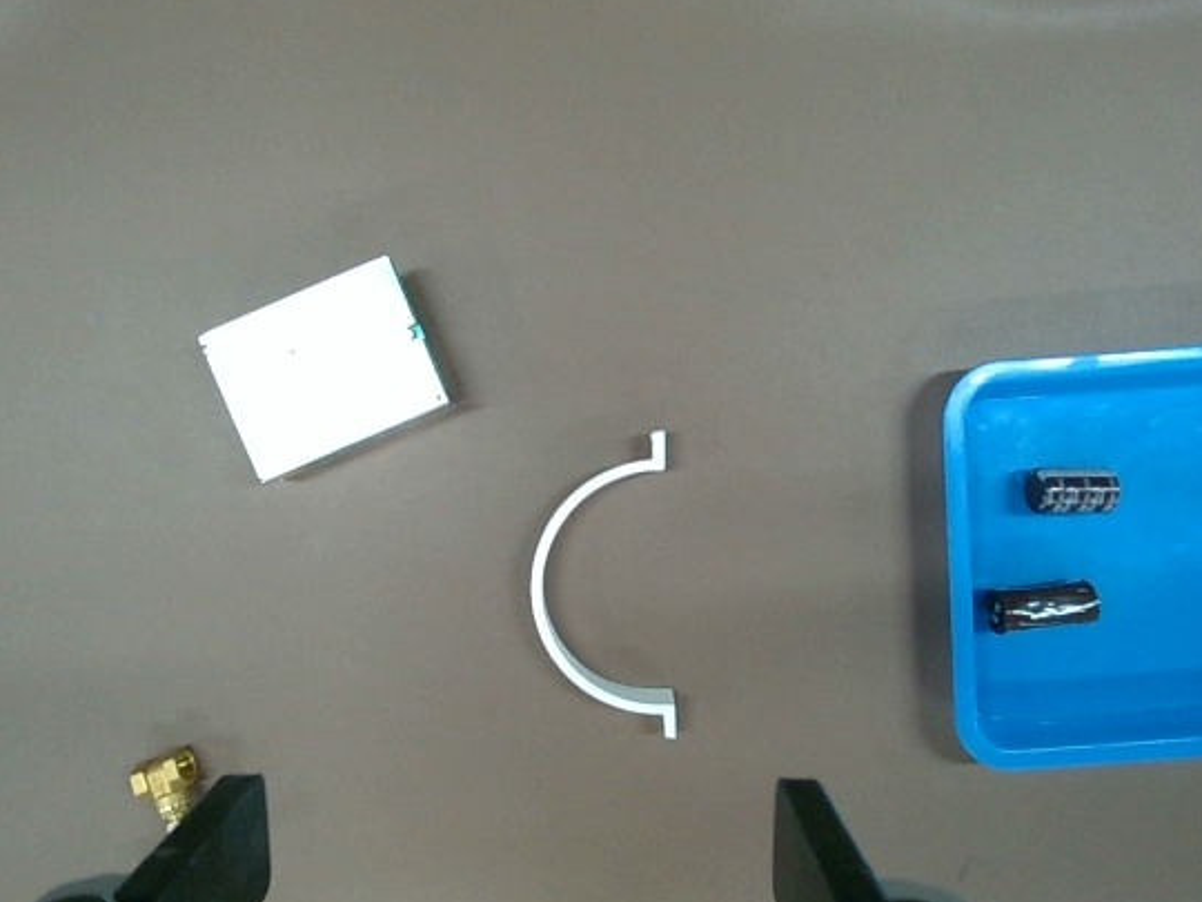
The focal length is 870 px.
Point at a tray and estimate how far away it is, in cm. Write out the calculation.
Location: (962, 624)
Edge pixels: (1108, 354), (1125, 761)
Size in the image = √((1125 - 1108)² + (761 - 354)²) = 407 px
True size ≈ 26.2 cm
Distance from the camera = focal length × true size / size in the image = 870 × 26.2 / 407 = 56.0 cm
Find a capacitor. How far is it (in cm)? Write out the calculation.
Location: (1042, 609)
Edge pixels: (986, 613), (1098, 599)
Size in the image = √((1098 - 986)² + (613 - 599)²) = 113 px
True size ≈ 6.8 cm
Distance from the camera = focal length × true size / size in the image = 870 × 6.8 / 113 = 52.4 cm
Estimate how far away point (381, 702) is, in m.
0.588
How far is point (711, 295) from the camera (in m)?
0.566
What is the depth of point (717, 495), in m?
0.575
